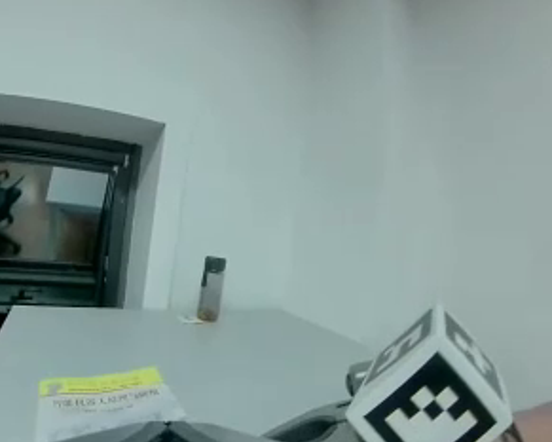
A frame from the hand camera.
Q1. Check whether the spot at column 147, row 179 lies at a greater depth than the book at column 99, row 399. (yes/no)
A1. yes

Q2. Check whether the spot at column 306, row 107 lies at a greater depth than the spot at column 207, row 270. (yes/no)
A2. yes

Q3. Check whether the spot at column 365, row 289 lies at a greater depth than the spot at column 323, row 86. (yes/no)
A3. no

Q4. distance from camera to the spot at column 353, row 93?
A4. 1155 millimeters

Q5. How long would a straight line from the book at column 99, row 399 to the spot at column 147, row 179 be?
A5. 821 millimeters

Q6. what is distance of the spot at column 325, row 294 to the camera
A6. 1072 millimeters

